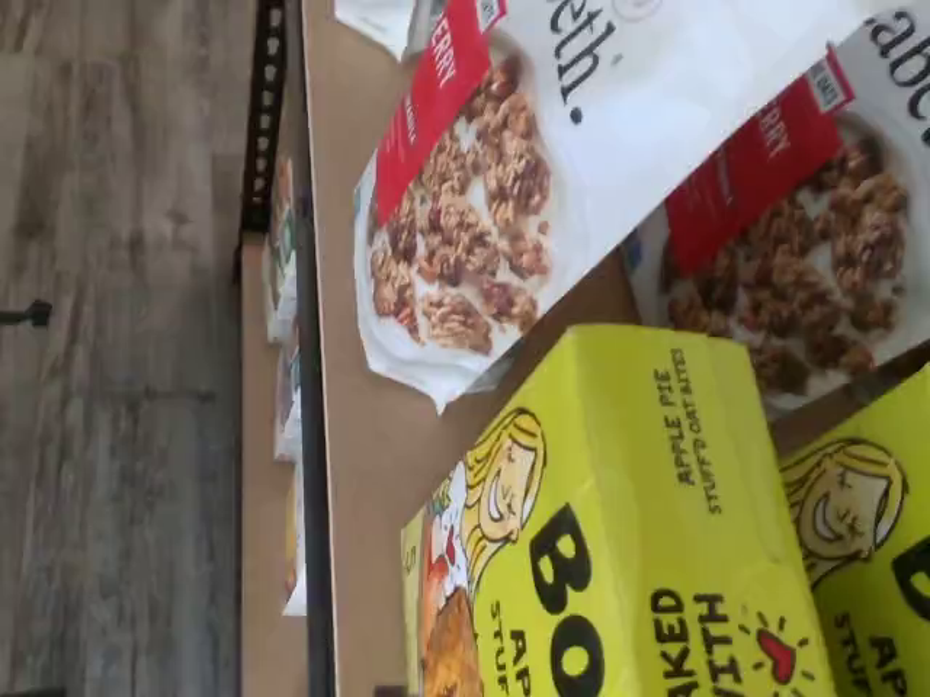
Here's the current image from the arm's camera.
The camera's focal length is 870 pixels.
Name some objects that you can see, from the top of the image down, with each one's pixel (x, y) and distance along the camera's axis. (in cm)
1. white granola bag: [529, 138]; 25.9 cm
2. white granola bag: [830, 285]; 31.4 cm
3. yellow snack box: [859, 497]; 24.9 cm
4. yellow snack box: [622, 526]; 18.2 cm

